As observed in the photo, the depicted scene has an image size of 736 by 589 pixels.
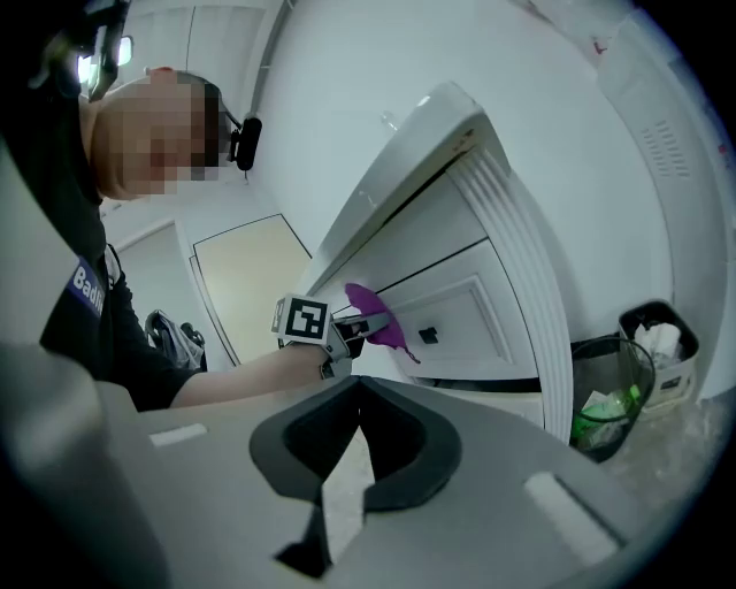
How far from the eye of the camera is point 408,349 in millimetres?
373

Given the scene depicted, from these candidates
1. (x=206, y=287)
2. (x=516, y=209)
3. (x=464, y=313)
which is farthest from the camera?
(x=206, y=287)

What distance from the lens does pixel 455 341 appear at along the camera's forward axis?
275mm

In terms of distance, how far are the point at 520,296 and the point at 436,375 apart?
246 millimetres

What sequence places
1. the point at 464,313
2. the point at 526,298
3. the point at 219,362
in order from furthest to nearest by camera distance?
the point at 219,362
the point at 464,313
the point at 526,298

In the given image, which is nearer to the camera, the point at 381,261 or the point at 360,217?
the point at 360,217

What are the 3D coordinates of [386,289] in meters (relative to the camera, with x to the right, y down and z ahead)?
(0.039, -0.007, 0.335)

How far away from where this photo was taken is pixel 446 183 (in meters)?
0.180

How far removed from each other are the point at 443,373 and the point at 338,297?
0.333 m

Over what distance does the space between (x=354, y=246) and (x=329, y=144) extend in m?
0.948

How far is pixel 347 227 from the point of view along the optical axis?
0.855ft

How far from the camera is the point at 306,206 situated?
128.2 cm

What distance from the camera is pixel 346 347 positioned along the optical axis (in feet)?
0.874

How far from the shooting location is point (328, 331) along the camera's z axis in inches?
10.13

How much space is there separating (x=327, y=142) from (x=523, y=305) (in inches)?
47.13

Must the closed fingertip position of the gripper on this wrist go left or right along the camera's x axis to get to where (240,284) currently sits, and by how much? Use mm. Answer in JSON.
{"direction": "left", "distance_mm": 1040}

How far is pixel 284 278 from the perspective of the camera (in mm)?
1422

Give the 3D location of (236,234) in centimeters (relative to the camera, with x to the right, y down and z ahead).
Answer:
(-124.6, -56.1, 137.9)

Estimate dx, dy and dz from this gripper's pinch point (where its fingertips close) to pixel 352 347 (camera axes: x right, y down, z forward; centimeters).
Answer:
(-1.8, 4.3, 18.5)

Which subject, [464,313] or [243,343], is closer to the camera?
[464,313]

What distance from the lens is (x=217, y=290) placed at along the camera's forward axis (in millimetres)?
1159

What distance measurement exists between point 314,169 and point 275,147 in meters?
0.715

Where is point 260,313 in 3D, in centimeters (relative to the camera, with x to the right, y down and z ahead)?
(-85.0, 16.5, 125.3)

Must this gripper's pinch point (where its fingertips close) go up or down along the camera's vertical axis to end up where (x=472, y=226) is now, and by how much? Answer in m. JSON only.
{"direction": "up", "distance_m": 0.134}

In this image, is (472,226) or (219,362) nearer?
(472,226)

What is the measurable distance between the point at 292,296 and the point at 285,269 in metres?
1.384

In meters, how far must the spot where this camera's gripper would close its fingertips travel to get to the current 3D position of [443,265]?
0.192
